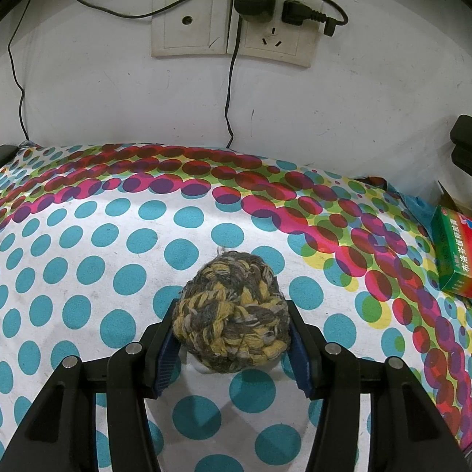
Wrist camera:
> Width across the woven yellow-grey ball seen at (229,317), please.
0.048 metres.
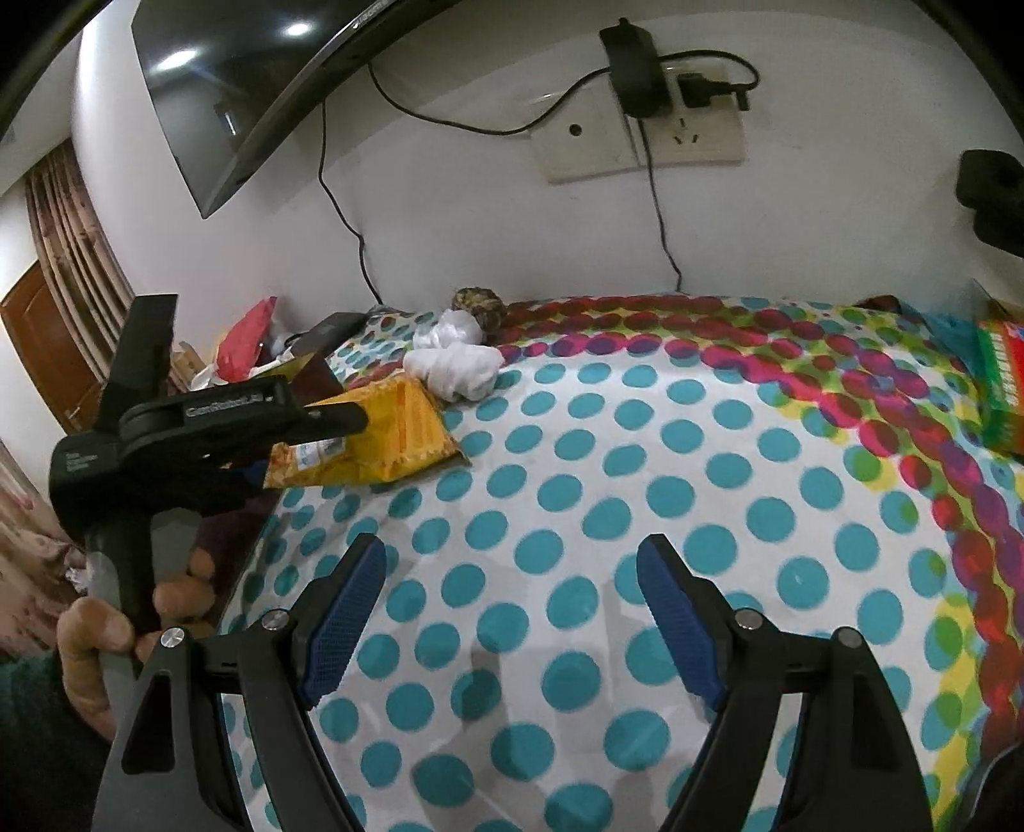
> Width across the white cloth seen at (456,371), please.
0.043 metres.
